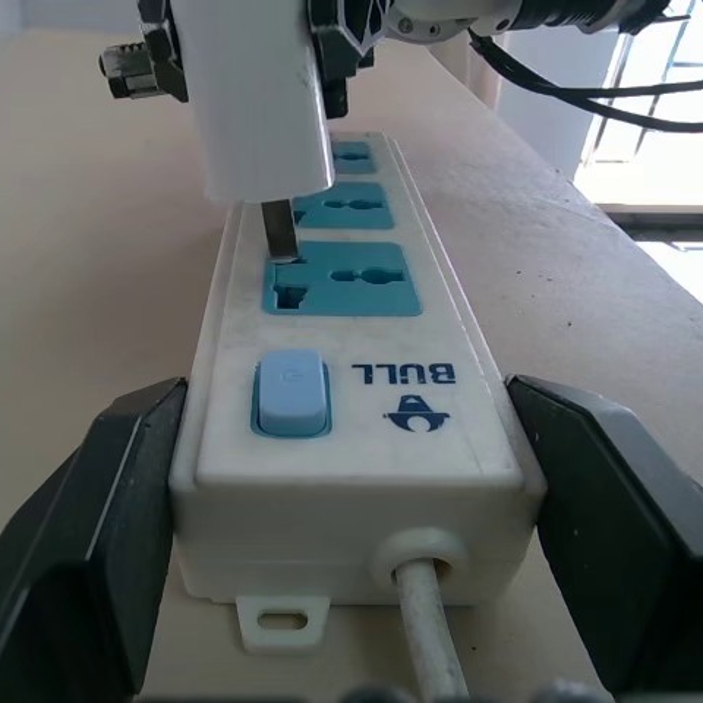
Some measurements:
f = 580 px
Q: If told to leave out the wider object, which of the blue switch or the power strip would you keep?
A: the blue switch
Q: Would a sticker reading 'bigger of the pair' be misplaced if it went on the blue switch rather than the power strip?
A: yes
